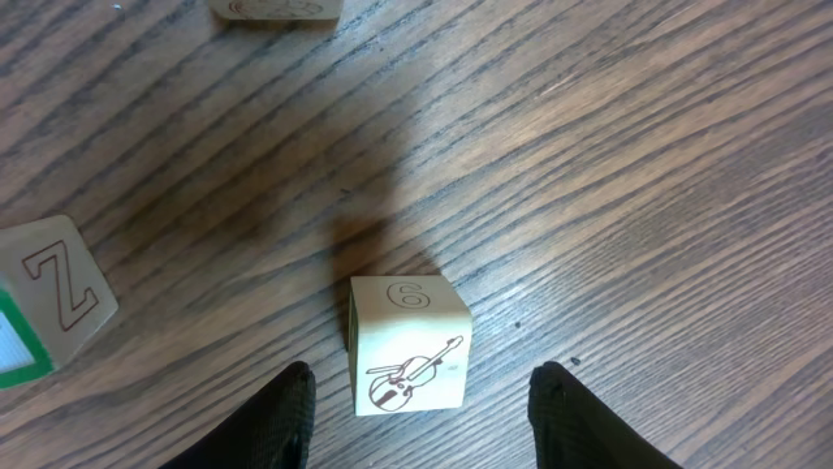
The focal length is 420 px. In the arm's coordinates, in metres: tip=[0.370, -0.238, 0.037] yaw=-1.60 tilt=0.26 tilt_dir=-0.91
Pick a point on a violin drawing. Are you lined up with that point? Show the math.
Violin drawing: pixel (406, 377)
Where the gripper would land: (403, 349)
Gap right in the picture ≈ 0.001 m
Gap up in the picture ≈ -0.009 m
Picture right, in the arm's axes = (cos(yaw), sin(yaw)) = (cos(-1.60), sin(-1.60)) = (-0.029, -1.000)
Picture up, in the arm's axes = (-sin(yaw), cos(yaw)) = (1.000, -0.029)
Move = gap right × picture right + gap up × picture up = 0.001 × (-0.029, -1.000) + (-0.009) × (1.000, -0.029) = (-0.009, -0.001) m
Goal = tip + move = (0.370, -0.238) + (-0.009, -0.001) = (0.361, -0.239) m
Length of the move = √((-0.009)² + (-0.001)²) = 0.009 m
Lined up (within 0.02 m)? 0.009 < 0.02, so yes
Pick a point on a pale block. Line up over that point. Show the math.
Pale block: pixel (409, 312)
Where the gripper would land: (403, 349)
Gap right in the picture ≈ 0.003 m
Gap up in the picture ≈ 0.009 m
Picture right, in the arm's axes = (cos(yaw), sin(yaw)) = (cos(-1.60), sin(-1.60)) = (-0.029, -1.000)
Picture up, in the arm's axes = (-sin(yaw), cos(yaw)) = (1.000, -0.029)
Move = gap right × picture right + gap up × picture up = 0.003 × (-0.029, -1.000) + 0.009 × (1.000, -0.029) = (0.009, -0.003) m
Goal = tip + move = (0.370, -0.238) + (0.009, -0.003) = (0.379, -0.241) m
Length of the move = √(0.009² + (-0.003)²) = 0.009 m
Lined up already (within 0.02 m)? 0.009 < 0.02, so yes
